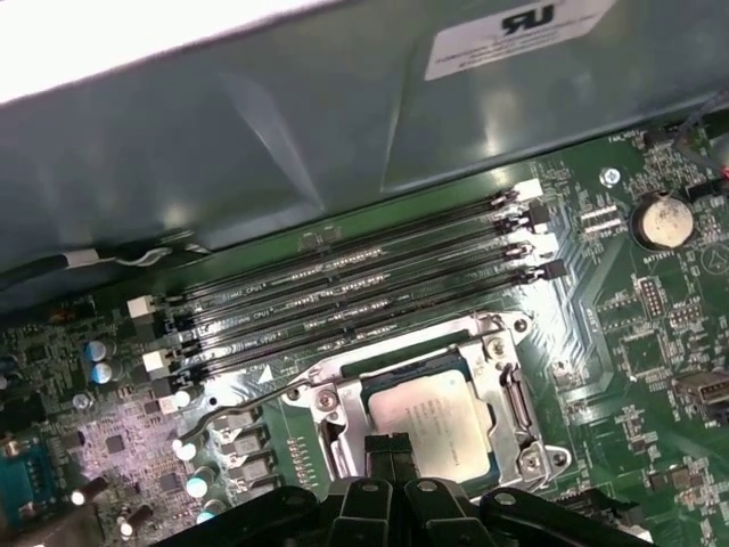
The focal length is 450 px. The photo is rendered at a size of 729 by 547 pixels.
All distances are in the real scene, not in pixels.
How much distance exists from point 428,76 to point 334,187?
69 mm

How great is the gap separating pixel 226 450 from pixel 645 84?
190 millimetres

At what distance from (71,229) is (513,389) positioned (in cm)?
15.5

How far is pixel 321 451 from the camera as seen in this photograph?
17.9 centimetres

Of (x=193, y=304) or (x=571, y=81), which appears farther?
(x=193, y=304)

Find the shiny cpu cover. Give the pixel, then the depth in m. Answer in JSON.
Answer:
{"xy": [509, 389], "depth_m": 0.175}

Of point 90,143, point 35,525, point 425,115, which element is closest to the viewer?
point 90,143

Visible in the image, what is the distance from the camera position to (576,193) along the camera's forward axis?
181 millimetres

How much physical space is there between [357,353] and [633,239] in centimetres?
12.0

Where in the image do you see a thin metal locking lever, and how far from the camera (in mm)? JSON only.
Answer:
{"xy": [243, 406], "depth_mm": 178}

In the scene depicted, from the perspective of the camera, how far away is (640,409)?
0.180 metres

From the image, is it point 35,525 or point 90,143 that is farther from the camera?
point 35,525

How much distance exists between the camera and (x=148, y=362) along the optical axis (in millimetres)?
163

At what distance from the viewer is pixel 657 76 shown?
122 millimetres

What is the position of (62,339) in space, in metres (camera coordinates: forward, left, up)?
(0.180, 0.121, -0.024)

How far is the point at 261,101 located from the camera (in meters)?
0.071

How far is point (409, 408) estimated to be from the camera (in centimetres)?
17.2

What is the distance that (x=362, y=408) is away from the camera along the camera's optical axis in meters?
0.173

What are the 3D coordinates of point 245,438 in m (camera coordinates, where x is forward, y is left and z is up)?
(0.173, 0.045, -0.061)
